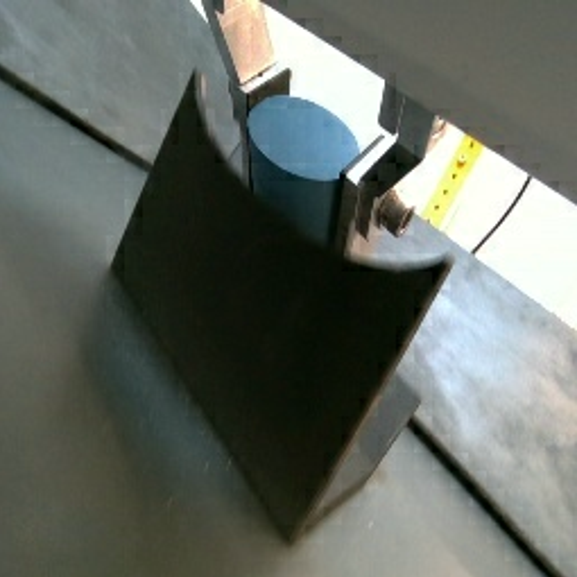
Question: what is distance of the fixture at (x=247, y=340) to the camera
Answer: The picture puts the fixture at (x=247, y=340) at a depth of 0.119 metres.

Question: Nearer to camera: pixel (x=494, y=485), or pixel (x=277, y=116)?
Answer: Weighing pixel (x=494, y=485) against pixel (x=277, y=116) for camera distance, the nearer is pixel (x=277, y=116).

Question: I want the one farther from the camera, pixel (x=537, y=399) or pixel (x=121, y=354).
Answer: Comparing pixel (x=537, y=399) with pixel (x=121, y=354), the object at greater depth is pixel (x=537, y=399).

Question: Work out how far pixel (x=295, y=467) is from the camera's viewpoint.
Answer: Measured from the camera, pixel (x=295, y=467) is 0.106 metres away.

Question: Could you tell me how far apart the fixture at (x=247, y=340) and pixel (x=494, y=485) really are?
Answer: The distance separating the fixture at (x=247, y=340) and pixel (x=494, y=485) is roughly 0.252 metres.

